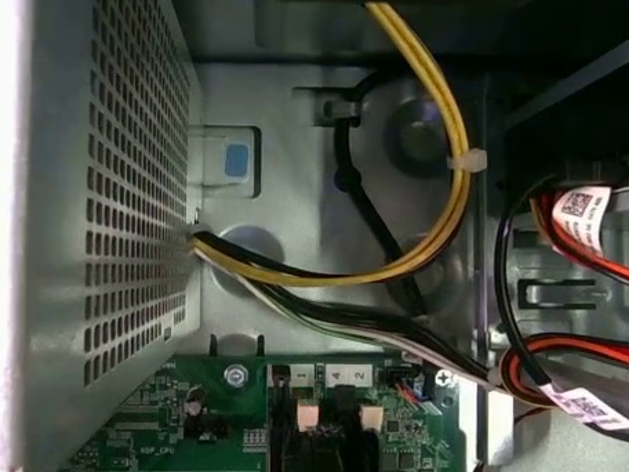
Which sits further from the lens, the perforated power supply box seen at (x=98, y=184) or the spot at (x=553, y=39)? the spot at (x=553, y=39)
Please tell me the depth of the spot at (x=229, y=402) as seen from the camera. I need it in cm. 18.7 centimetres
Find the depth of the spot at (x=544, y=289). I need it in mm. 205 millimetres
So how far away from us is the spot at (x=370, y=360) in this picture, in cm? 19.4 centimetres
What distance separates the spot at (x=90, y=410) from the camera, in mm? 68 millimetres
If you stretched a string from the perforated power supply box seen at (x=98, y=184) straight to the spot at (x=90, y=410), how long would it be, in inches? 1.2 inches
